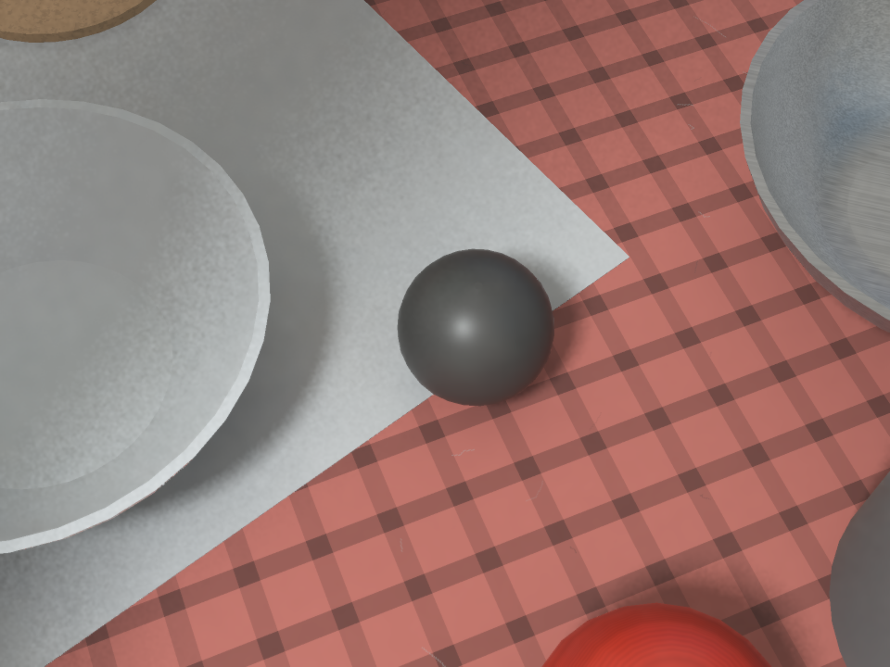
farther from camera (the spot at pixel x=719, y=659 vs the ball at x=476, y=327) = the ball at x=476, y=327
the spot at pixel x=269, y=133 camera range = 39.4 centimeters
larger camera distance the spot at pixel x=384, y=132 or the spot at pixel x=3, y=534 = the spot at pixel x=384, y=132
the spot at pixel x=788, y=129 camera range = 37.4 centimeters
